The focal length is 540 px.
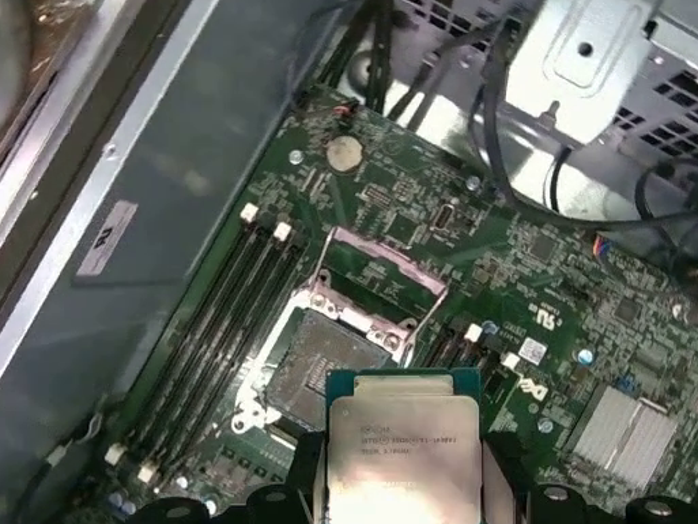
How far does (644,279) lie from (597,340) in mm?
43

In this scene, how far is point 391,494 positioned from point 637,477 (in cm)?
20.1

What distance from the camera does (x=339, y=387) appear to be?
158 millimetres

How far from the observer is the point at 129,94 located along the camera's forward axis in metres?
0.158

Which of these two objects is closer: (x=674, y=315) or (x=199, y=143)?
(x=199, y=143)

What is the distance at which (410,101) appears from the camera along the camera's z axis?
317 mm

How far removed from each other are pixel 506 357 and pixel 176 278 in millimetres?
176

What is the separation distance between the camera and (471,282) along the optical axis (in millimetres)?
300

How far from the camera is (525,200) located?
30.8 cm

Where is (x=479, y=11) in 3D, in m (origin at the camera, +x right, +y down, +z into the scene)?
(0.067, -0.128, 0.268)

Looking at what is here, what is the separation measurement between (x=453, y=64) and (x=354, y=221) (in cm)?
11.2

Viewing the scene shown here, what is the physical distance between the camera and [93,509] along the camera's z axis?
308mm

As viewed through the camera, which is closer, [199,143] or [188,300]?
[199,143]

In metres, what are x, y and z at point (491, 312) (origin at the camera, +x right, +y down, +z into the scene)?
(0.080, 0.028, 0.299)

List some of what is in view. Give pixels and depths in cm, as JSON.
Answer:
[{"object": "pale sticker", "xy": [106, 238], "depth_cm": 19.8}, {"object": "green motherboard", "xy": [483, 244], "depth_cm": 30.0}, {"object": "cpu", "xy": [396, 466], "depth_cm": 15.4}, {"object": "case wall", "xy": [212, 147], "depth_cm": 24.1}]

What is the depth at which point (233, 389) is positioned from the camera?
0.304 meters

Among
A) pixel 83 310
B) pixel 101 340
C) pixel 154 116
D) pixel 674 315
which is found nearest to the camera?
pixel 154 116

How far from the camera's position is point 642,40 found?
0.217m
